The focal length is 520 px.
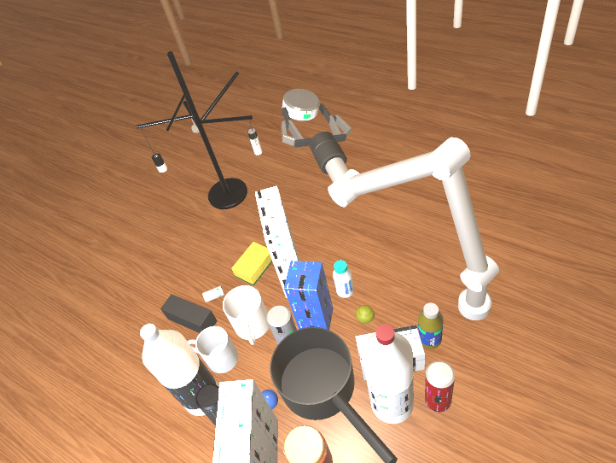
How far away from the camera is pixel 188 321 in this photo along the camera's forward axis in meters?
1.23

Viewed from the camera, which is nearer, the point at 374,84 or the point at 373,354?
the point at 373,354

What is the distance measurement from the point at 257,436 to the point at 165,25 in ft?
6.39

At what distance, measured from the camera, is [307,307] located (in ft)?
3.69

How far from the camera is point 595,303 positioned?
45.41 inches

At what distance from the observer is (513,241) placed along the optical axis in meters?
1.29

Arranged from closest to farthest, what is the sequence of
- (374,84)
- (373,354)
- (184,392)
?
(373,354) → (184,392) → (374,84)

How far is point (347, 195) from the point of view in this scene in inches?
40.24

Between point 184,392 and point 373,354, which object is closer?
point 373,354

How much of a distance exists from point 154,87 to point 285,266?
3.769 ft

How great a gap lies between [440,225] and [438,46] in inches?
32.01

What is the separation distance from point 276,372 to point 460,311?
43.5 cm

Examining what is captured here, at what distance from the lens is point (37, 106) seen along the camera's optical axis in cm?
203.9

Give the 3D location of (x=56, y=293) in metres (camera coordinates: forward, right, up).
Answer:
(1.420, -0.696, -0.171)

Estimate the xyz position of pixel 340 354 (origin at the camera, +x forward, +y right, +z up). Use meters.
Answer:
(1.164, 0.073, -0.276)

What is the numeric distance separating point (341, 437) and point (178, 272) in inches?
24.35

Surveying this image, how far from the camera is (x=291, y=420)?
109.8 cm

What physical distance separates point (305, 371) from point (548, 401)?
49.8cm

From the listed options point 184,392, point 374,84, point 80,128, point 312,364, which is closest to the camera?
point 184,392

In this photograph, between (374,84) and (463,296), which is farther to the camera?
(374,84)

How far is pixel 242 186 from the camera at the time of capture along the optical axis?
5.062 feet

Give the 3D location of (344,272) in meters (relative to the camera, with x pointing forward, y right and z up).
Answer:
(1.194, 0.083, -0.093)

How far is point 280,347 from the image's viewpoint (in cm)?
111.4
